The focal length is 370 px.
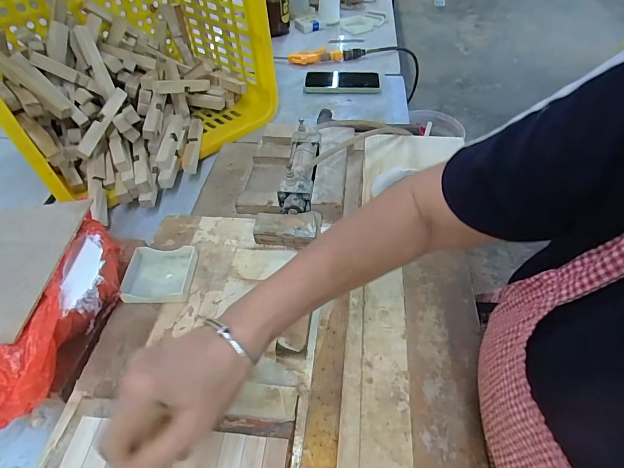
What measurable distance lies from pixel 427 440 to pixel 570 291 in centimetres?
21.2

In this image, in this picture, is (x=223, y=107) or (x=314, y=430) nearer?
(x=314, y=430)

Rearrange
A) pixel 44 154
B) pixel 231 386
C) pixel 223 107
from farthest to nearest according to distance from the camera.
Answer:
pixel 223 107, pixel 44 154, pixel 231 386

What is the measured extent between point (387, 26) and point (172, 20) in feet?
2.04

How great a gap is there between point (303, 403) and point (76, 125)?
563 millimetres

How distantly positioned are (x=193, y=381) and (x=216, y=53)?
0.71 metres

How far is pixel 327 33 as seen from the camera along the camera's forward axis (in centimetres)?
106.5

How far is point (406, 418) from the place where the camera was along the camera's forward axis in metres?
0.34

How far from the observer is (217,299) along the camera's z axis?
0.43m

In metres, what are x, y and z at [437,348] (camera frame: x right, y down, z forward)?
(0.138, 0.125, 0.406)

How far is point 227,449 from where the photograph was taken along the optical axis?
0.29m

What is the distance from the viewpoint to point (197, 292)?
43.7cm

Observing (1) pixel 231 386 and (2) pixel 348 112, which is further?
(2) pixel 348 112

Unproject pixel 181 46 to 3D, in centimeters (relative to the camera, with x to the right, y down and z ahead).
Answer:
(-28.1, -40.4, 79.7)

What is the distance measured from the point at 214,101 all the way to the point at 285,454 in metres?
0.64

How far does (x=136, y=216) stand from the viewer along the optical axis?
586 millimetres

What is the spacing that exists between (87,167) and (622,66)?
2.096 ft

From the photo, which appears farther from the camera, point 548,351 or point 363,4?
point 363,4

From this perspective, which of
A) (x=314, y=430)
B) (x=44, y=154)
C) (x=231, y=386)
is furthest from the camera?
(x=44, y=154)

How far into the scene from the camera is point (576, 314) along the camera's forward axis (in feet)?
0.67

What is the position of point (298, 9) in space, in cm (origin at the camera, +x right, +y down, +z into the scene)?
(-4.3, -68.9, 113.6)

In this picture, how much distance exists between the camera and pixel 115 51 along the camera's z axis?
657mm

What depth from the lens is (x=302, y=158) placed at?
0.55 meters
